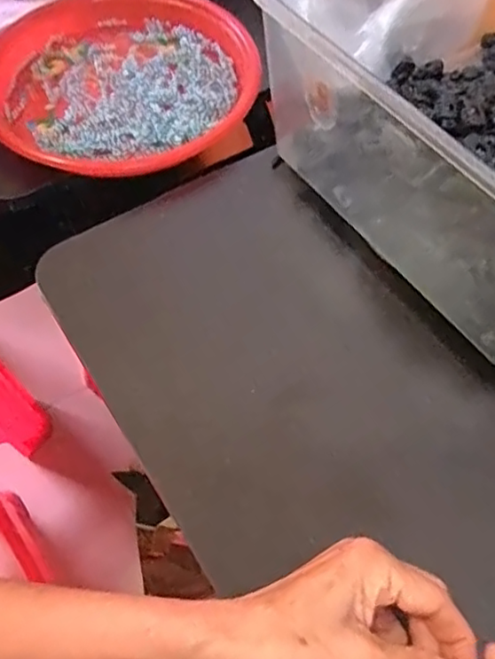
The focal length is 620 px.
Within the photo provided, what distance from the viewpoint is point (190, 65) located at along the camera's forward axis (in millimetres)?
578

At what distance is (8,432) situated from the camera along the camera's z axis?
107.8 centimetres

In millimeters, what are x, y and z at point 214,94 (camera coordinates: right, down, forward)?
(-30, -206, 551)

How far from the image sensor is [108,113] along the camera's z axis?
0.54 m

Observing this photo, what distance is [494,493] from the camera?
463 millimetres

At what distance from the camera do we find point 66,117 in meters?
0.55

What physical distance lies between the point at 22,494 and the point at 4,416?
171 mm

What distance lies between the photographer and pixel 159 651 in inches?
11.13

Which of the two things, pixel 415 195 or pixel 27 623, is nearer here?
pixel 27 623

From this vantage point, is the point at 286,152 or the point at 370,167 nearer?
the point at 370,167

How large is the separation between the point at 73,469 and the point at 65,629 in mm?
951

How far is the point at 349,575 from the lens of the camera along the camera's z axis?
28.7 cm

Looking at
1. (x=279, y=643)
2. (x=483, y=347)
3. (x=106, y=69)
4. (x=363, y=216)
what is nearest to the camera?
(x=279, y=643)

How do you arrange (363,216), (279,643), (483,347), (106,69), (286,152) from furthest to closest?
(106,69) > (286,152) > (363,216) > (483,347) > (279,643)

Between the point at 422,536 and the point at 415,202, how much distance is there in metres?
0.24

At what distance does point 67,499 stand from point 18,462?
0.433 ft

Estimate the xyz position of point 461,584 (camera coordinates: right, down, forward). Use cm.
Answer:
(15.8, 19.0, 47.0)

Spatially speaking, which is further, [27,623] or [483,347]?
[483,347]

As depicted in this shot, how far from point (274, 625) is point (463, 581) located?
0.819ft

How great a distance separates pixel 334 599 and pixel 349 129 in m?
0.35

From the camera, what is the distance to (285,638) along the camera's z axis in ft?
0.90

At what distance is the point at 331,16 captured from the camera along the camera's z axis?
55.5 centimetres

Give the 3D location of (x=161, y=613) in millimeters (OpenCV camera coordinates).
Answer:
(-41, 135, 289)
